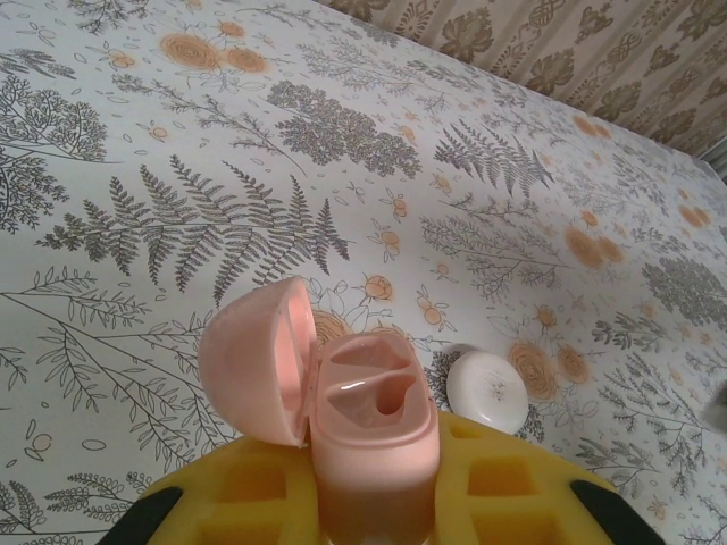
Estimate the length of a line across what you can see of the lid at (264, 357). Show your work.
Physical size ≈ 1.9 cm
Edges: (198, 349), (309, 363)
Apparent size = √((309 - 198)² + (363 - 349)²) = 112 px
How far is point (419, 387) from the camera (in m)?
0.07
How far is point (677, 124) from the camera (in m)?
0.70
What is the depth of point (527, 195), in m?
0.42
